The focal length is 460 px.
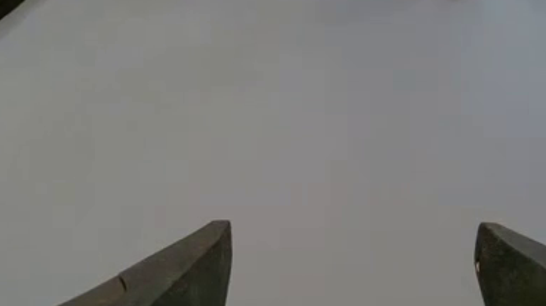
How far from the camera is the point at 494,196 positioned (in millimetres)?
281

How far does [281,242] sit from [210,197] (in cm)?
5.9

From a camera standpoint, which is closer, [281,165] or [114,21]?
[281,165]

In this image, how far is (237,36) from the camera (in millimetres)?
412

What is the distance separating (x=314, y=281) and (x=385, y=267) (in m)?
0.042

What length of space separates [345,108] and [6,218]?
9.55 inches

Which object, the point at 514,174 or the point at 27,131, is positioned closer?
the point at 514,174

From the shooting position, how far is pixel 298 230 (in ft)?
0.922

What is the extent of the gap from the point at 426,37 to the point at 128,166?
0.263 m

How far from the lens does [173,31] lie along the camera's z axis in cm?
42.5

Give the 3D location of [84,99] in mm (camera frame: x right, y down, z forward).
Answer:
(-149, -42, 378)

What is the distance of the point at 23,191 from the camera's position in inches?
12.71

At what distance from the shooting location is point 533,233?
262mm

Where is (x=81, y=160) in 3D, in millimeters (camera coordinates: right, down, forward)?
(-135, 6, 336)

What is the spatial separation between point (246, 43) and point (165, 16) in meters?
0.092

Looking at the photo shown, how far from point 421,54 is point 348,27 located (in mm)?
71

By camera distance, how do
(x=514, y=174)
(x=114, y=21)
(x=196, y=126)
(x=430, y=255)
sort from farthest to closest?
(x=114, y=21), (x=196, y=126), (x=514, y=174), (x=430, y=255)

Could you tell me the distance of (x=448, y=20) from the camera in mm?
401

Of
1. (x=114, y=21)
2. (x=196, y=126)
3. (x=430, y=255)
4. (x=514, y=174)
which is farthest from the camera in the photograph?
(x=114, y=21)

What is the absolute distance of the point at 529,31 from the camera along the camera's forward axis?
381 mm

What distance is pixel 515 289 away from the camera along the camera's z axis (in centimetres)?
8.4

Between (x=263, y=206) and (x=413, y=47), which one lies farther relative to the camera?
(x=413, y=47)

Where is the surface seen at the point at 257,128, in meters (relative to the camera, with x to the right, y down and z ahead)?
(-0.011, -0.018, 0.339)
